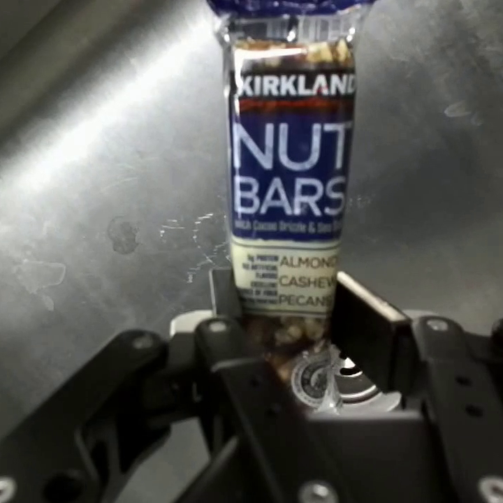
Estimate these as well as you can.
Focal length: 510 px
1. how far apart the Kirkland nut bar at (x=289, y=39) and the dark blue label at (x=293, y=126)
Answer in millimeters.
20 mm.
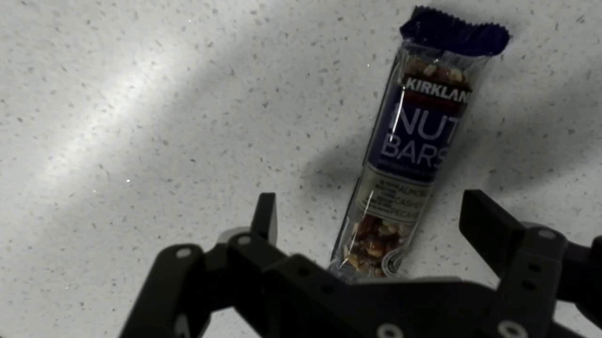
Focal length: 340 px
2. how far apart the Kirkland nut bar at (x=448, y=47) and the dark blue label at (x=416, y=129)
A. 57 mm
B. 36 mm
B. 36 mm
